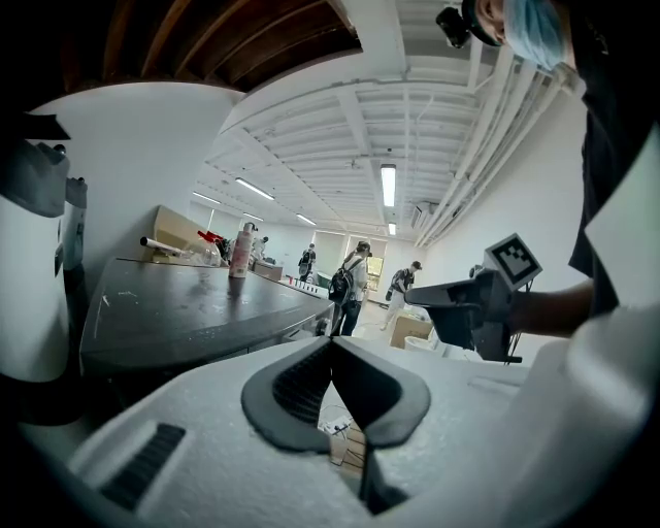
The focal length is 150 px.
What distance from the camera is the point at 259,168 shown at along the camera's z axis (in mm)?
2852

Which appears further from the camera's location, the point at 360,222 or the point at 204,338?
the point at 360,222

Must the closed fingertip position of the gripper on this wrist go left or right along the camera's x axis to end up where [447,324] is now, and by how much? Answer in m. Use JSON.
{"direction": "right", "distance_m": 0.159}

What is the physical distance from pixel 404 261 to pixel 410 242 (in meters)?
0.579

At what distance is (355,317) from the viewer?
72.70 inches

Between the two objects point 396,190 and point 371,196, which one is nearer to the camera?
point 396,190

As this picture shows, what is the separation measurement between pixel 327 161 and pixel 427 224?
8.411 feet

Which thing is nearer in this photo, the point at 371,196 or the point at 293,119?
the point at 293,119

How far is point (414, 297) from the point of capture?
0.643 ft

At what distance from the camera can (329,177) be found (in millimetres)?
2923

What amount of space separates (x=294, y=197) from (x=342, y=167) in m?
2.111

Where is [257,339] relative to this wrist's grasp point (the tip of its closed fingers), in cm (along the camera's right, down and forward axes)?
(-12.1, 6.8, 10.3)

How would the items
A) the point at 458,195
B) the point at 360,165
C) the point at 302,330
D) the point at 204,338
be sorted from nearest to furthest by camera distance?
the point at 204,338
the point at 302,330
the point at 458,195
the point at 360,165

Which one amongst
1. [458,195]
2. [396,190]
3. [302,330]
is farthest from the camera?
[396,190]

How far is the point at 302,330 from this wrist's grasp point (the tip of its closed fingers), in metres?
0.257

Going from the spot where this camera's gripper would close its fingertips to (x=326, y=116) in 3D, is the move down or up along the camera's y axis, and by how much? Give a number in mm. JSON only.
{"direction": "up", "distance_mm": 1758}

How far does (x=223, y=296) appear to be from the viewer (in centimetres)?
33.9

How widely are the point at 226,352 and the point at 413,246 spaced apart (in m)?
4.849

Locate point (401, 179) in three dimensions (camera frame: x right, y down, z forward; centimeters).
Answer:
(119.3, -137.0, 233.2)

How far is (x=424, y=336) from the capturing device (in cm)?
215.8

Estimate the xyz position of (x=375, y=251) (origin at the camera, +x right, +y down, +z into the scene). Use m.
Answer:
(1.384, -0.306, 4.685)

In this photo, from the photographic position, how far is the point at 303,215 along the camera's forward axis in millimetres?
4703

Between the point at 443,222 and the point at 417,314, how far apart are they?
2027 millimetres

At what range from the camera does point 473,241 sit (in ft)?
6.019

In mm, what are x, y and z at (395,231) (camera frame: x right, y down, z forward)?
(1868, -856, 4286)

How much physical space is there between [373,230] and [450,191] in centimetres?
278.2

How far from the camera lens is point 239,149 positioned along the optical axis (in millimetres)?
2216
